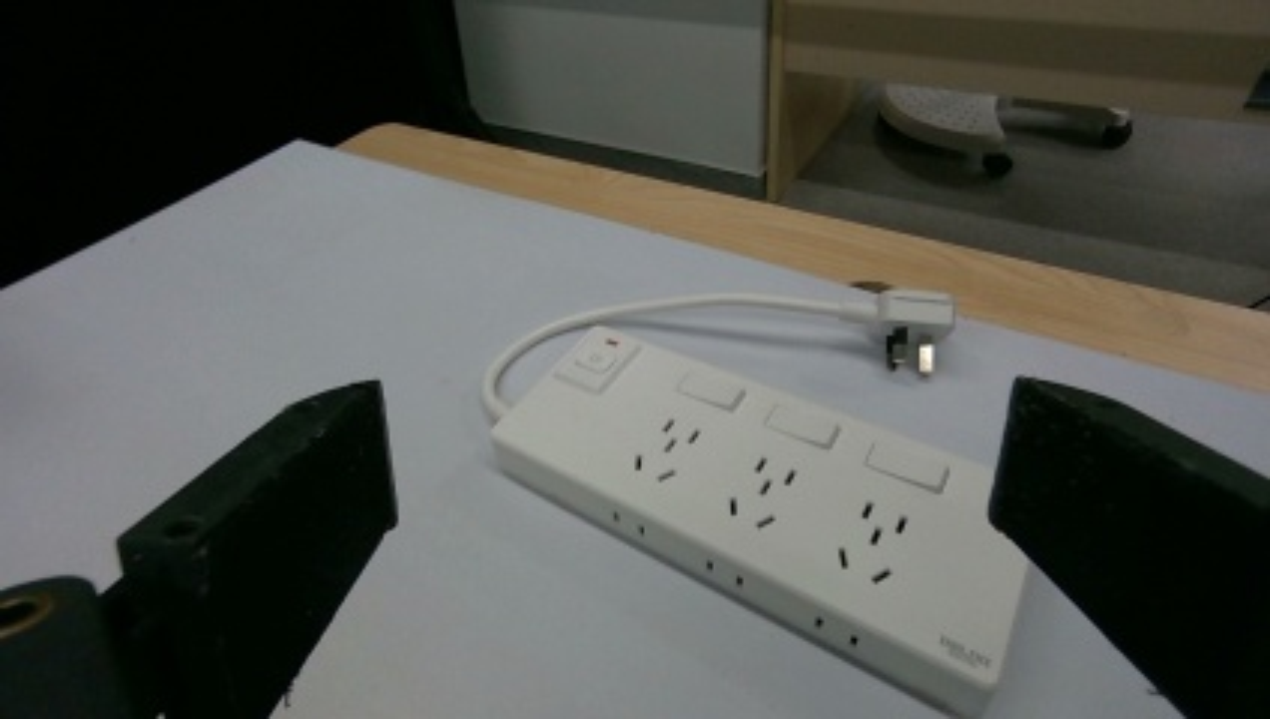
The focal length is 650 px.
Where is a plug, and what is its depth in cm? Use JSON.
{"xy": [915, 313], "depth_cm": 31.2}
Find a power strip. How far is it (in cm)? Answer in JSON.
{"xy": [810, 510], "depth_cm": 24.8}
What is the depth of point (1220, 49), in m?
1.04
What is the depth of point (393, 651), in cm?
24.9
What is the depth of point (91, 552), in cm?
29.7
